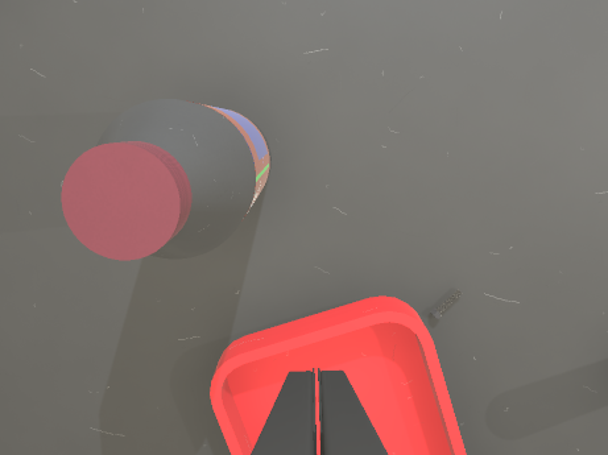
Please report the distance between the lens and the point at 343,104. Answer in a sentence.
The distance between the lens and the point at 343,104 is 270 millimeters.
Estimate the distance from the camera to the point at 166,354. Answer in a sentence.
Along the camera's viewing axis, the point at 166,354 is 300 millimeters out.
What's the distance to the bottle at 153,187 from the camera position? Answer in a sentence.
The distance between the lens and the bottle at 153,187 is 121 millimeters.
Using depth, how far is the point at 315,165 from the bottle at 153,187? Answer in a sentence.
Going straight from the point at 315,165 to the bottle at 153,187 covers 163 millimeters.
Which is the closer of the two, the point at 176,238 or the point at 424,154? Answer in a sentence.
Between the point at 176,238 and the point at 424,154, the one that comes first in depth is the point at 176,238.
